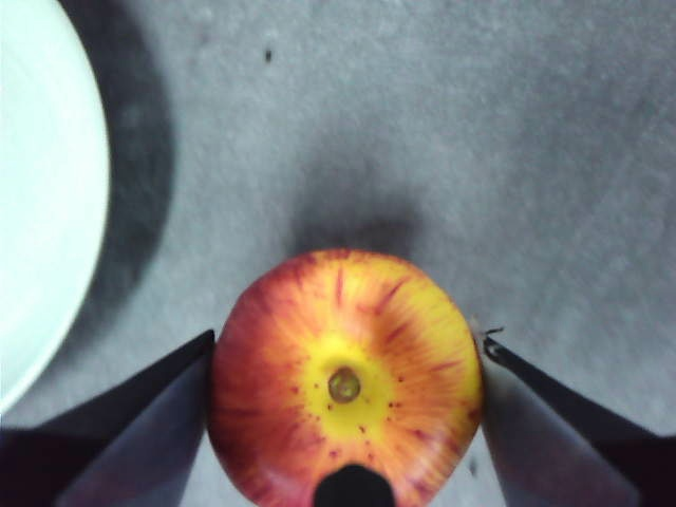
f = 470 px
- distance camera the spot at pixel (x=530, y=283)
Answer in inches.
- 6.7 in or so.
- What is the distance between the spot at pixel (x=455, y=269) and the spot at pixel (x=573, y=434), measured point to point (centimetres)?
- They're about 9.0 cm apart.
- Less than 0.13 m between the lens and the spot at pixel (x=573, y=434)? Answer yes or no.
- Yes.
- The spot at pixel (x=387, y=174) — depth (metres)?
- It's roughly 0.172 m from the lens.
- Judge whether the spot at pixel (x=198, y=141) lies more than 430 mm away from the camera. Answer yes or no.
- No.
